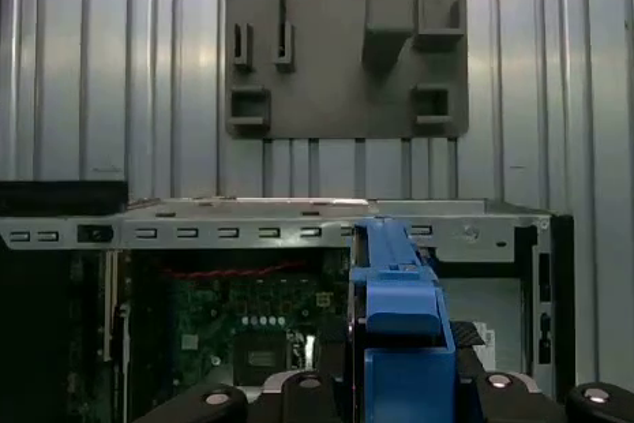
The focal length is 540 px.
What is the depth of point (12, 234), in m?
0.29
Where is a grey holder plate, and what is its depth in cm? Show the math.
Location: (345, 47)
Endpoints: (227, 9), (465, 9)
Size in the image = 465 - 227 = 238 px
Physical size: about 20.3 cm
Distance from the camera = focal length * physical size / size in the image = 540 * 20.3 / 238 = 46.1 cm
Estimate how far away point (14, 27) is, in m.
0.47
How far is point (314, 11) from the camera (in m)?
0.47
